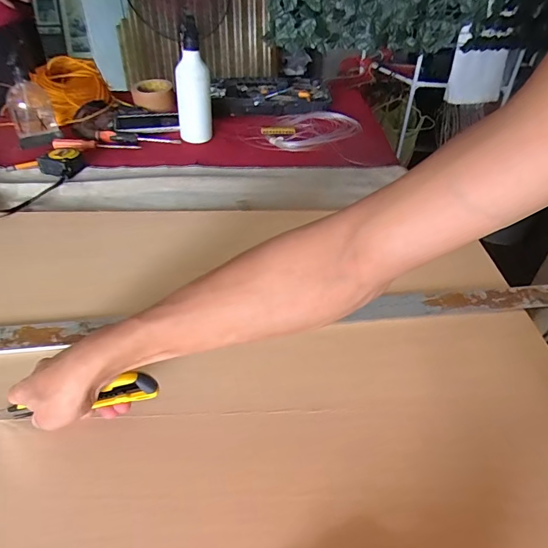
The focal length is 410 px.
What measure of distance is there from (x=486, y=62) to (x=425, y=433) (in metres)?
1.615

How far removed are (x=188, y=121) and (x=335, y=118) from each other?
14.26 inches

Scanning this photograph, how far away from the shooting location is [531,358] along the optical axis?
0.484 metres

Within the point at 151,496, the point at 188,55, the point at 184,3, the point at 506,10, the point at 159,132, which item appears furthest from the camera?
the point at 184,3

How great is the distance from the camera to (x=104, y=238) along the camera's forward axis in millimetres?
624

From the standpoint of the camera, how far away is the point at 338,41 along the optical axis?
1523 millimetres

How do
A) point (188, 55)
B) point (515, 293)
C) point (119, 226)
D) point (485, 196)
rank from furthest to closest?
point (188, 55) → point (119, 226) → point (515, 293) → point (485, 196)

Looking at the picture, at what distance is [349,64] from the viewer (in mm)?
2241

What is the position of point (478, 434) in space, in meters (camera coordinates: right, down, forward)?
(0.204, 0.160, 0.413)

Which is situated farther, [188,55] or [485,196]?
[188,55]

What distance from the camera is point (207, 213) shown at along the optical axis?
0.685m

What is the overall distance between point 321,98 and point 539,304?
2.480 feet

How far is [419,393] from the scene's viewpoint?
0.448 meters

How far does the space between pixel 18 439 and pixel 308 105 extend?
943 millimetres

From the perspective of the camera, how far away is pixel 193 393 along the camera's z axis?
0.433 metres

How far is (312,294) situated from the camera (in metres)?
0.304

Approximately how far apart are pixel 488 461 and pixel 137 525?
325mm

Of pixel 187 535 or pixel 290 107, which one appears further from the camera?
pixel 290 107

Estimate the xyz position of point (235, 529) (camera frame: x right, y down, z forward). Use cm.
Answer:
(-3.2, 21.5, 34.7)

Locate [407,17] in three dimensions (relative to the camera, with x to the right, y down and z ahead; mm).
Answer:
(471, -907, 1459)

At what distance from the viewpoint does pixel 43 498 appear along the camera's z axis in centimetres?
36.2

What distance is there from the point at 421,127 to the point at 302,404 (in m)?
1.826

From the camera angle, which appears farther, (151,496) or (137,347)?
(151,496)
